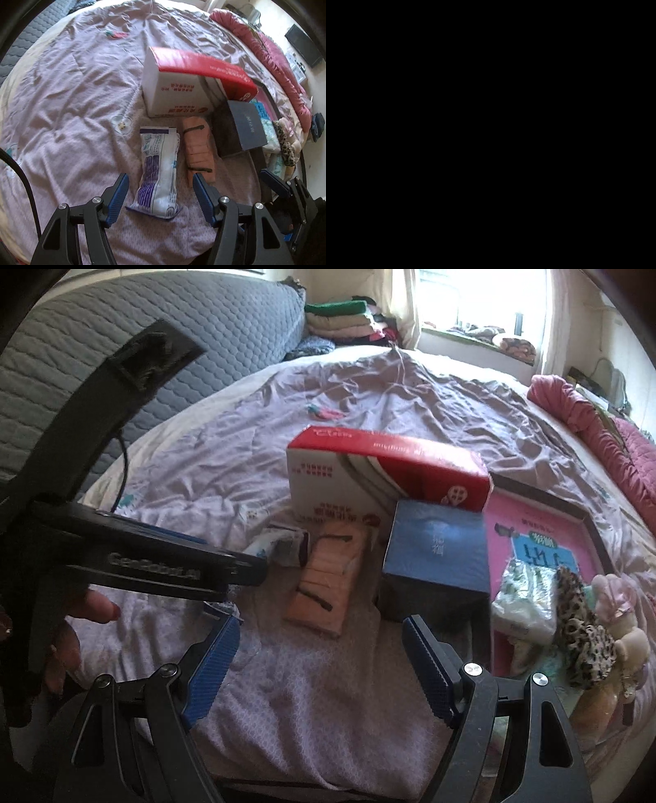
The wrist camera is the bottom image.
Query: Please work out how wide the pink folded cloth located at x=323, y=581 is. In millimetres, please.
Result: 42 mm
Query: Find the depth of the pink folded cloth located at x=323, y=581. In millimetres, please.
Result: 194 mm
